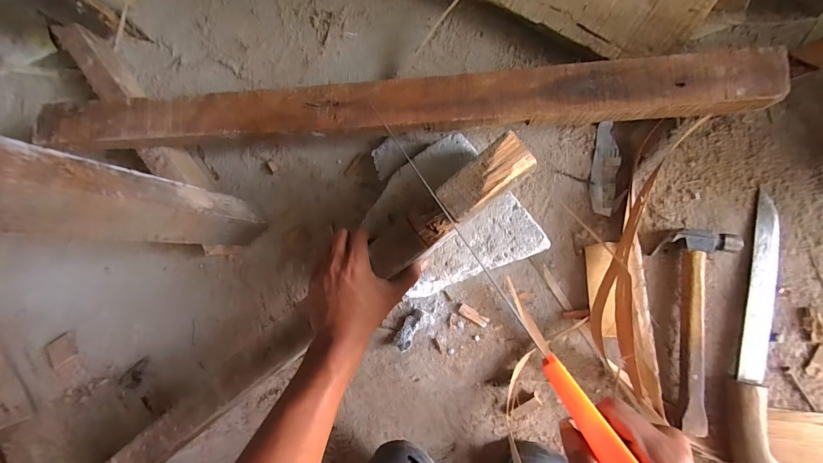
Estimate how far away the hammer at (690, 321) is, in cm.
43.3
